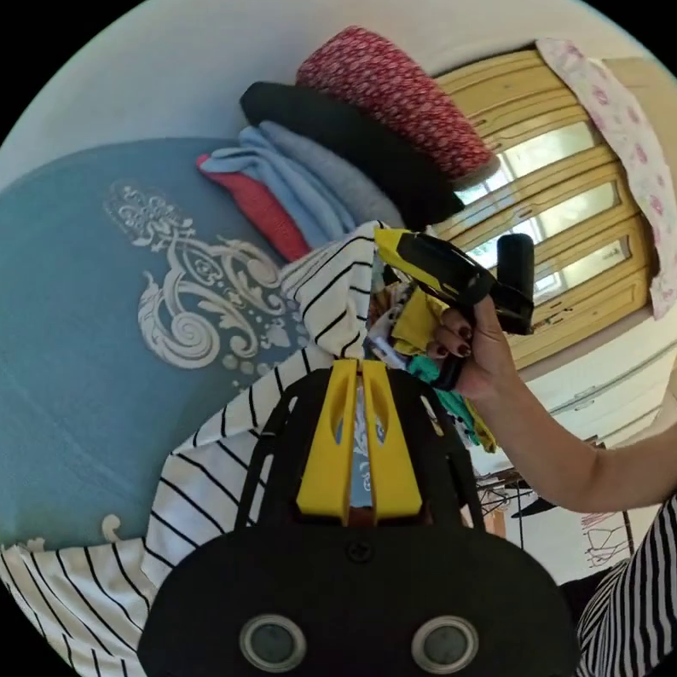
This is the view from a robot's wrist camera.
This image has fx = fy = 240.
**Question:** Give the range difference of the point at (x=324, y=220) relative to the point at (x=189, y=430). [mm]
**Answer:** Approx. 181mm

**Question:** the point at (x=320, y=235) or the point at (x=535, y=208) nearer to camera
**Answer:** The point at (x=320, y=235)

**Question:** How far back from the lens is the point at (x=216, y=258)? [mm]
**Answer:** Approx. 346mm

**Question:** Work out how far the point at (x=255, y=332) is from the camera's viewpoint. [mm]
**Answer:** Approx. 345mm

**Question:** Compute the depth of the point at (x=256, y=318) in camera coordinates. [mm]
**Answer:** Approx. 358mm

